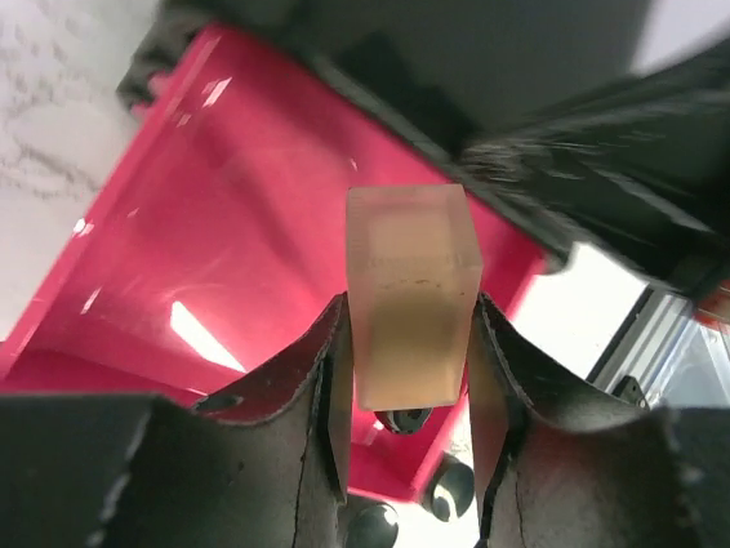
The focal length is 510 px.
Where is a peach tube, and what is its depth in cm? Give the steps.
Position in the image: (406, 284)
Edge pixels: (348, 309), (473, 309)
Size in pixels = 473 - 348 = 125 px
Actual size: about 3.2 cm
Distance from the camera = focal length * actual size / size in pixels = 510 * 3.2 / 125 = 13.1 cm
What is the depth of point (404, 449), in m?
0.25
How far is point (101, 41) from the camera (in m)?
0.27
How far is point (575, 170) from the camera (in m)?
0.16
